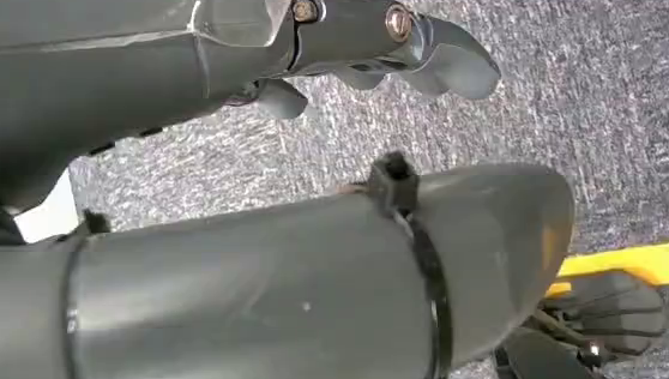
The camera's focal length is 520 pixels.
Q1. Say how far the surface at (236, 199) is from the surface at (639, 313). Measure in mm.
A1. 581 mm

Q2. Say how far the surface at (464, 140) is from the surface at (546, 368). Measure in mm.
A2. 345 mm

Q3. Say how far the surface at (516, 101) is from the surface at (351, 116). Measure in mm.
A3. 217 mm

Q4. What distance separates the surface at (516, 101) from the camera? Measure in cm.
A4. 57.8 cm

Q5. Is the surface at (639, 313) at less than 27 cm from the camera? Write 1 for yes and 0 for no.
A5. 0

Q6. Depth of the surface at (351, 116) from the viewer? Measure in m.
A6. 0.695 m

